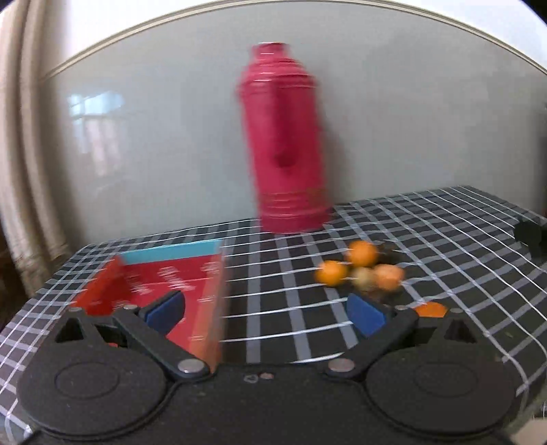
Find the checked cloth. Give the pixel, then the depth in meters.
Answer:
[444,240], 0.363 meters

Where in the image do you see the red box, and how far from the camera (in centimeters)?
[164,281], 36.7 centimeters

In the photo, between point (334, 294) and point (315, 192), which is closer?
point (334, 294)

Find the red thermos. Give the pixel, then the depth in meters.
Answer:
[285,144], 0.409 meters

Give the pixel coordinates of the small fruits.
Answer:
(359, 267)

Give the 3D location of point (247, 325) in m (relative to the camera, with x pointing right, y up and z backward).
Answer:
(-0.024, -0.105, -0.271)

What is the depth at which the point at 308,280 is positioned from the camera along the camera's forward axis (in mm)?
334

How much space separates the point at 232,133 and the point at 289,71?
21.8 cm

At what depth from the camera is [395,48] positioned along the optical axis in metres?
0.488

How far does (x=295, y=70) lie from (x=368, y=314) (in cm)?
43.5

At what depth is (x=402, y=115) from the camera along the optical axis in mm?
553

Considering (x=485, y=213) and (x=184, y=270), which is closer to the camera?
(x=184, y=270)

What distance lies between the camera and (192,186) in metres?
0.594

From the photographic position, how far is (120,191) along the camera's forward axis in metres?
0.587

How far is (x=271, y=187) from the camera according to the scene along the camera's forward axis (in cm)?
46.6

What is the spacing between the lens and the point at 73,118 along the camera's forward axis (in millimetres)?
506

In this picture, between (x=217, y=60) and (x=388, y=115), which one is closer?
(x=217, y=60)

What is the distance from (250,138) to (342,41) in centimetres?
37.1

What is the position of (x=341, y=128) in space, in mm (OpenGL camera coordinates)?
(176, 250, -564)

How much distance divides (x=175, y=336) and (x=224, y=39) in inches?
24.47

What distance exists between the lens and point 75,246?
623 millimetres
